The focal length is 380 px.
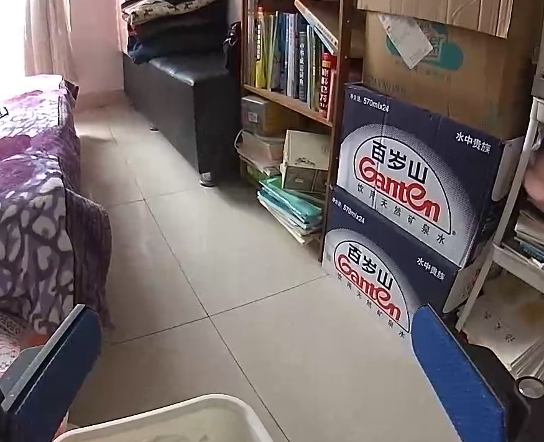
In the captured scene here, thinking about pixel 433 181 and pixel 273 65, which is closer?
pixel 433 181

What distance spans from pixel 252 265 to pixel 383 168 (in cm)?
43.4

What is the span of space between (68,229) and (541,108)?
0.75 meters

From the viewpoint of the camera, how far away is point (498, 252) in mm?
552

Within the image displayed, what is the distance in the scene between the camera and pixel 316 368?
2.352ft

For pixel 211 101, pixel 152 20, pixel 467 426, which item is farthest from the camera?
pixel 152 20

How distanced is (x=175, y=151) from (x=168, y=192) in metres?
0.38

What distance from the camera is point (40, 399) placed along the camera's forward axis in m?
0.07

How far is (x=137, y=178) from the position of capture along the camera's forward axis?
1.39m

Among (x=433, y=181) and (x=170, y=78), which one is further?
(x=170, y=78)

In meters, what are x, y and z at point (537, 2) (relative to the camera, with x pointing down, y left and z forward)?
(-0.317, -0.400, 0.397)

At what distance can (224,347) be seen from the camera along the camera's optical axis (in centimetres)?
75.3

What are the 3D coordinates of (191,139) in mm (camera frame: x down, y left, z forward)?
(-276, 274, 1264)

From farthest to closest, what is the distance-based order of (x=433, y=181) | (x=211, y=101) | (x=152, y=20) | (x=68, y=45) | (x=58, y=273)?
1. (x=68, y=45)
2. (x=152, y=20)
3. (x=211, y=101)
4. (x=433, y=181)
5. (x=58, y=273)

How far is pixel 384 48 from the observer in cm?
64.7

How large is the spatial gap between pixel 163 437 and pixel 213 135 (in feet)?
3.32

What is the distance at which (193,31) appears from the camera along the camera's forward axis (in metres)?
1.63

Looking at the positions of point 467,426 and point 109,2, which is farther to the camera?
point 109,2

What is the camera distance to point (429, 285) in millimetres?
665

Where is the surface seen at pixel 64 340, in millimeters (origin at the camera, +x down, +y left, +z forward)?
(32, 54, 86)

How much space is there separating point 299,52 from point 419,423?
0.91 metres

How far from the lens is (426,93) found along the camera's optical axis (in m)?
0.60

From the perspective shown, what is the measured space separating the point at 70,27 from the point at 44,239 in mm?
2110
